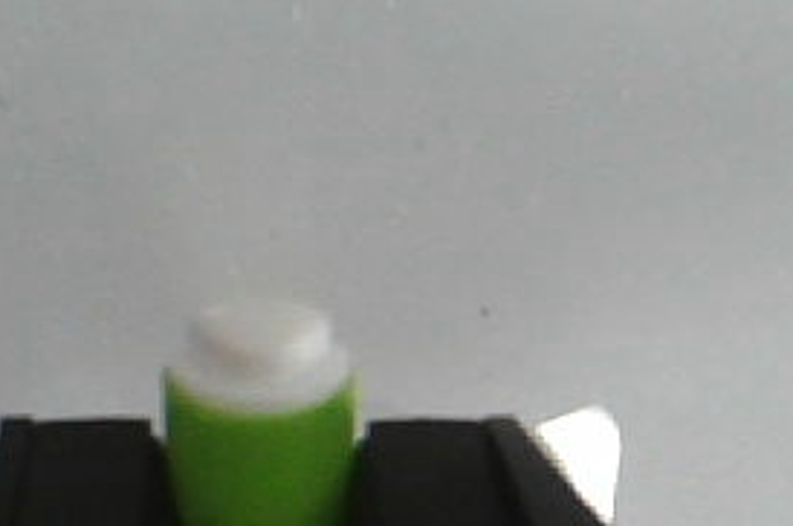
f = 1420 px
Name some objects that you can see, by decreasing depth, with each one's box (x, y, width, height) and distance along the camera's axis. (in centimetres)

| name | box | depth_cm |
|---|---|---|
| white object | [535, 408, 87, 118] | 15.3 |
| white object | [171, 298, 179, 115] | 10.7 |

